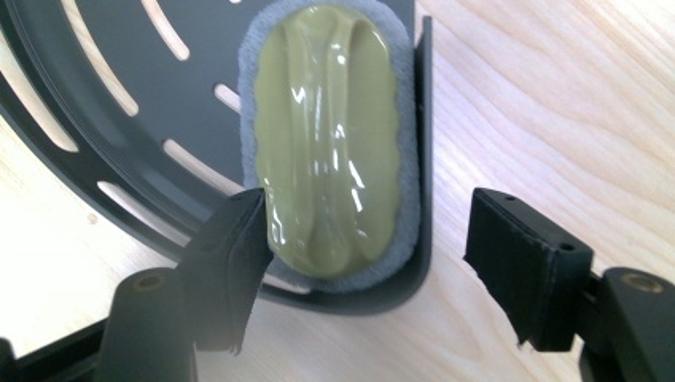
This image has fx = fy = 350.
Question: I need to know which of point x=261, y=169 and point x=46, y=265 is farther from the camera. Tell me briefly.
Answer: Point x=46, y=265.

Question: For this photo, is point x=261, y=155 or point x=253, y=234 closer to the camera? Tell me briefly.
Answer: Point x=253, y=234, I think.

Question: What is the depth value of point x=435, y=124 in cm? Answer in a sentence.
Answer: It's 17.8 cm away.

